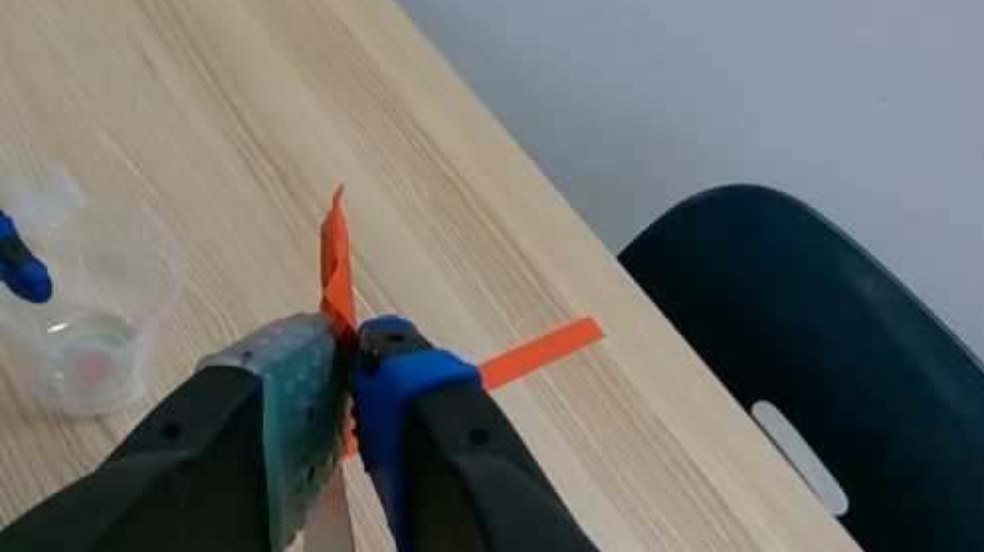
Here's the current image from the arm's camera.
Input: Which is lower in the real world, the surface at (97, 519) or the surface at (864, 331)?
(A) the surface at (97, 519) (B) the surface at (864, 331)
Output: (B) the surface at (864, 331)
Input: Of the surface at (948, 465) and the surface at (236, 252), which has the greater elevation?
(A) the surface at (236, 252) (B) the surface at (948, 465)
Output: (B) the surface at (948, 465)
